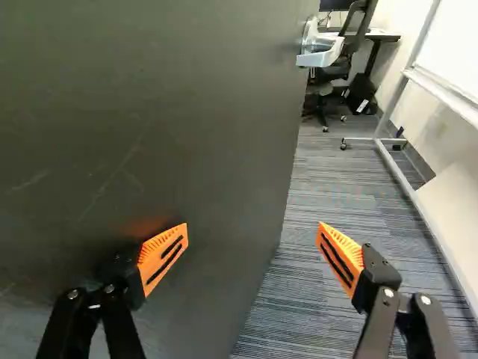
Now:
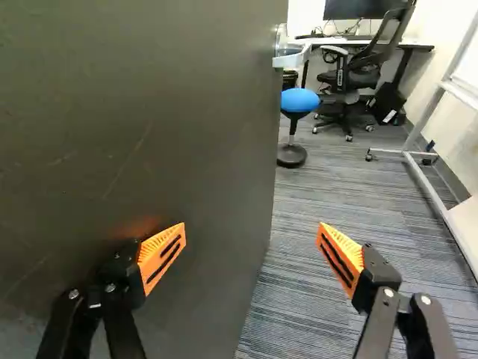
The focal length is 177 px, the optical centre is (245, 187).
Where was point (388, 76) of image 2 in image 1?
[359, 67]
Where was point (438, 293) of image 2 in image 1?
[410, 267]
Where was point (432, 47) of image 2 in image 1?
[399, 37]
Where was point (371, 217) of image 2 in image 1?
[346, 202]
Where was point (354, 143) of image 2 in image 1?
[329, 133]
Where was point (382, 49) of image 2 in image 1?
[351, 40]
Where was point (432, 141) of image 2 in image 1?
[401, 128]
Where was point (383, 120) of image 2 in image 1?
[357, 110]
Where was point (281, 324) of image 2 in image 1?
[264, 308]
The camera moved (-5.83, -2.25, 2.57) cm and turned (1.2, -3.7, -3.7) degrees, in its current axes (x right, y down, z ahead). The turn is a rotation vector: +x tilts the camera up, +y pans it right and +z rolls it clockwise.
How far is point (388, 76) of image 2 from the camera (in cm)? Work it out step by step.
Same point in image 1: (359, 67)
Lens distortion: small
With the camera's turn undone = (359, 67) rotated by (-1.2, 3.7, 3.7) degrees = (382, 75)
Disparity in x = 382 - 388 = -6 px, too small to triangulate
Depth ≈ 223.5 cm
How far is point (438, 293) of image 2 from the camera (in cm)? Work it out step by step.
Same point in image 1: (410, 267)
Lens distortion: too large to triangulate
Depth ≈ 88.3 cm
